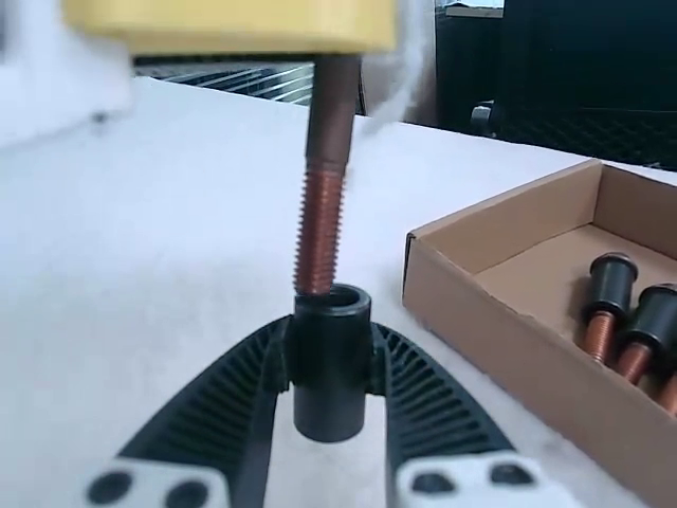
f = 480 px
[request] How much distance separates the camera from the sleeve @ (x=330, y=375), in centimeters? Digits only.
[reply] 12.2
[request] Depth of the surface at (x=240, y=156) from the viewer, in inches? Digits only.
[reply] 17.3
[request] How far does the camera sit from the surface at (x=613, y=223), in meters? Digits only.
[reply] 0.296
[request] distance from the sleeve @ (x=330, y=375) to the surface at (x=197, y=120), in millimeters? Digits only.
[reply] 476
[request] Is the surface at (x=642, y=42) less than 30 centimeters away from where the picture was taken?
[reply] No.
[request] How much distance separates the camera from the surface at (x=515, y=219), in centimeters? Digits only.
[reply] 27.7
